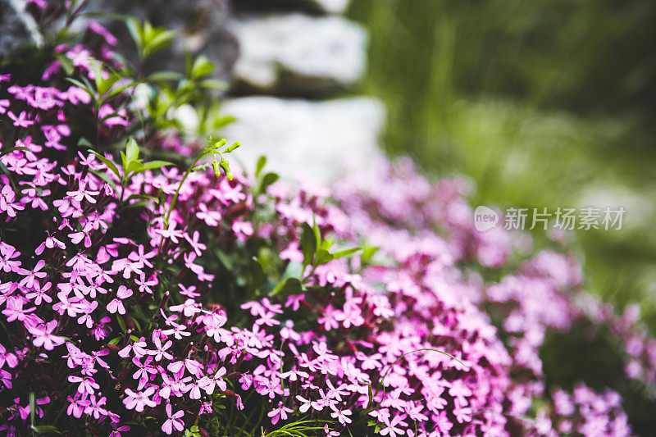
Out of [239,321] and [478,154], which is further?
[478,154]

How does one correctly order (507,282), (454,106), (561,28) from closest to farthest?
(507,282)
(454,106)
(561,28)

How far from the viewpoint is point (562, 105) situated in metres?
5.62

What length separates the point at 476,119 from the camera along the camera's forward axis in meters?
3.96

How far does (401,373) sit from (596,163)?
12.3ft

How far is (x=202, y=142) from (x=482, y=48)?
3822mm

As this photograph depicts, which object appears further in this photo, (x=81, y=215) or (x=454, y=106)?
(x=454, y=106)

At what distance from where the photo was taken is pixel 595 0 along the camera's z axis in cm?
504

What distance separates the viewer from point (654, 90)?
5621 millimetres

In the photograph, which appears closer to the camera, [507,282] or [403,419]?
[403,419]

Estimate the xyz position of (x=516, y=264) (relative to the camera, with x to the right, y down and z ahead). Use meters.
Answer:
(1.03, 0.25, 2.41)

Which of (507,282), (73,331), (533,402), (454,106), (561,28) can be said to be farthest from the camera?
(561,28)

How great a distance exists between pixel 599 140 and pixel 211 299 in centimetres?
424

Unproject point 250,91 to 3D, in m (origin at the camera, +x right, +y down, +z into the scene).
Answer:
(-0.50, -0.82, 2.86)

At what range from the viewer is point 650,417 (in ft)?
6.46

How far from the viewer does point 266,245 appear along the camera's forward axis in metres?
1.45

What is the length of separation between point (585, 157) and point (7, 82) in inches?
181

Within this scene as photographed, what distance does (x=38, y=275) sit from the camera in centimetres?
96

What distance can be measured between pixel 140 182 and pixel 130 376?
1.71 ft

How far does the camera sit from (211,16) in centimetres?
222

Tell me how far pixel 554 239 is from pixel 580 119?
149 inches

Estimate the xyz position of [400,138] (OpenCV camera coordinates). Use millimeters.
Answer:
(559, -613, 3398)

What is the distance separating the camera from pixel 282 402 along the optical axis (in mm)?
1063
